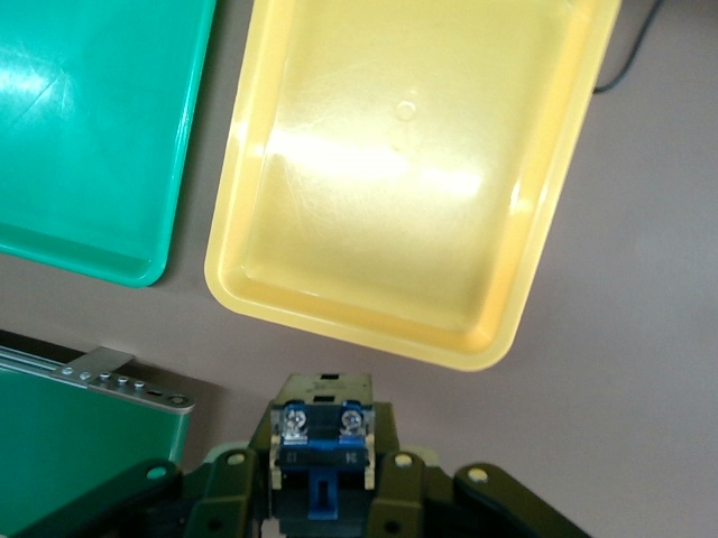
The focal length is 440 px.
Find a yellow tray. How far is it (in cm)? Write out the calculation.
Pixel: (405, 129)
Opposite edges: (235, 109), (559, 190)
Size in pixels = sqrt((559 - 235)^2 + (190 - 109)^2) = 334 px
Actual size ≈ 26.3 cm
Depth = focal length * actual size / size in pixels = 440 * 26.3 / 334 = 34.6 cm
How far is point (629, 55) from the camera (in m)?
0.34
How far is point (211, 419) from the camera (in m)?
0.41
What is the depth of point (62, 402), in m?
0.34
